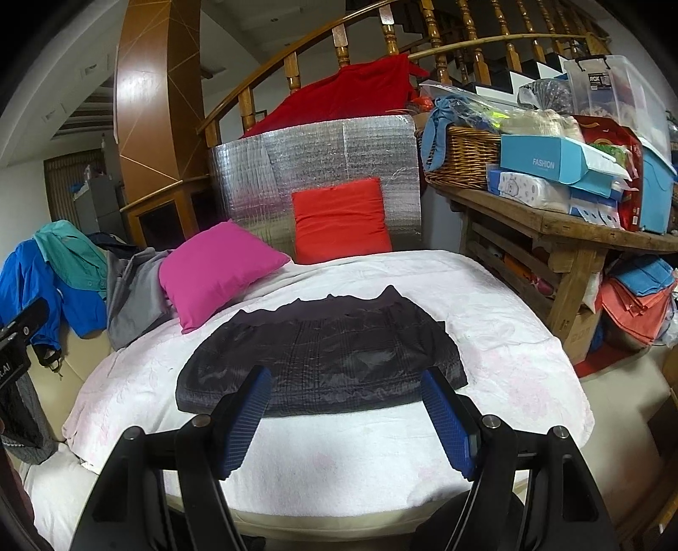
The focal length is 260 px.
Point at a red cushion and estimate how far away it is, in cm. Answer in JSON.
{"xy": [340, 221], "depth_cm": 108.9}
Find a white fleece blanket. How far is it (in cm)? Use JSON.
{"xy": [380, 460], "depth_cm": 32.2}
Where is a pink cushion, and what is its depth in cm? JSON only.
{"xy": [220, 261], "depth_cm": 77.1}
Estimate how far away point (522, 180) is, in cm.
51.7
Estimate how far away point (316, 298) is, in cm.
75.7
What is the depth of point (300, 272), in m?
0.913
